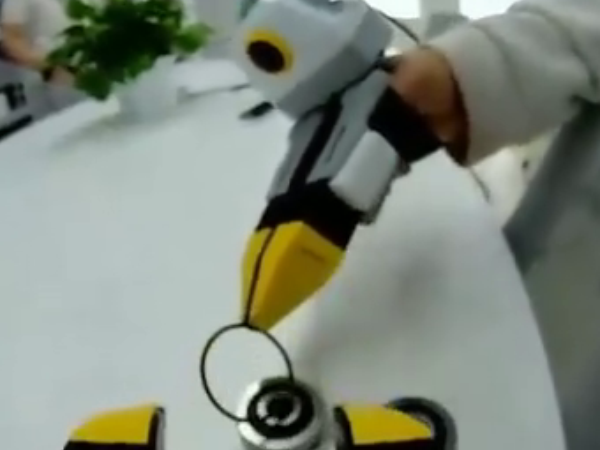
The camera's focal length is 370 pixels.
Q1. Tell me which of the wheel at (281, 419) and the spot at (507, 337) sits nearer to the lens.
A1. The wheel at (281, 419).

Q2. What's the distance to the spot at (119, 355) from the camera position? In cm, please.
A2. About 20.4 centimeters.

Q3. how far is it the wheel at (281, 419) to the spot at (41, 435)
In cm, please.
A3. About 13.8 centimeters.

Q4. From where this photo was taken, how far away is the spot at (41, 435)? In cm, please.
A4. About 14.7 centimeters.

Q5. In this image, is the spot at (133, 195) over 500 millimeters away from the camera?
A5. No.

